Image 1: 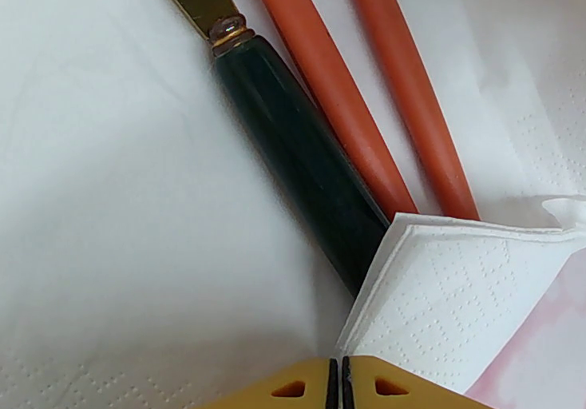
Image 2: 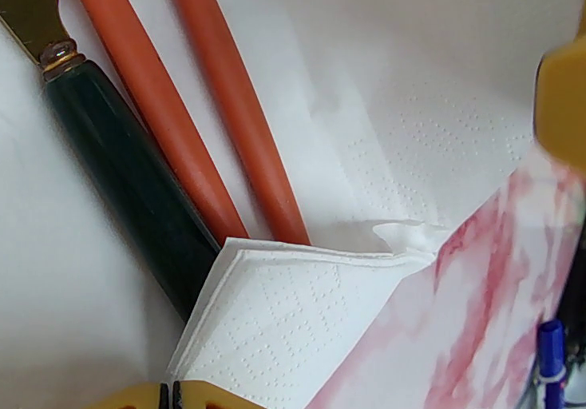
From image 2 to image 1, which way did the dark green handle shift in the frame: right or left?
Right.
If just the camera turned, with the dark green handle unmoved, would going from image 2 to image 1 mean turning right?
No.
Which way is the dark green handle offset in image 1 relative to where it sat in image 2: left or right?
Right.
